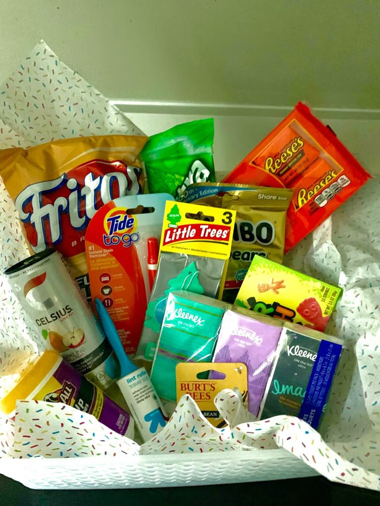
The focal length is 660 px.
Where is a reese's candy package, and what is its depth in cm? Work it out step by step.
Pixel: (303, 170)
Edges: (272, 131), (334, 210)
Size in the image = √((334 − 272)² + (210 − 131)²) = 100 px
Real size ≈ 10.8 cm
Distance = focal length × real size ÷ size in the image = 660 × 10.8 ÷ 100 = 71.3 cm
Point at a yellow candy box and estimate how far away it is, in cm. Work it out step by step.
Pixel: (287, 294)
Edges: (244, 280), (333, 309)
Size in the image = √((333 − 244)² + (309 − 280)²) = 94 px
Real size ≈ 9.5 cm
Distance = focal length × real size ÷ size in the image = 660 × 9.5 ÷ 94 = 66.7 cm
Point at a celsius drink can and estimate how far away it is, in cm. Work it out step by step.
Pixel: (63, 315)
Edges: (25, 259), (110, 384)
Size in the image = √((110 − 25)² + (384 − 259)²) = 151 px
Real size ≈ 15.3 cm
Distance = focal length × real size ÷ size in the image = 660 × 15.3 ÷ 151 = 66.9 cm
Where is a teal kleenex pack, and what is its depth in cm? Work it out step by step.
Pixel: (185, 337)
Edges: (158, 394), (204, 296)
Size in the image = √((204 − 158)² + (394 − 296)²) = 108 px
Real size ≈ 11.1 cm
Distance = focal length × real size ÷ size in the image = 660 × 11.1 ÷ 108 = 67.8 cm
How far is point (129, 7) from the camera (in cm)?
70.4
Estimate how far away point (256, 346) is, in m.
0.65
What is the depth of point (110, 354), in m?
0.70
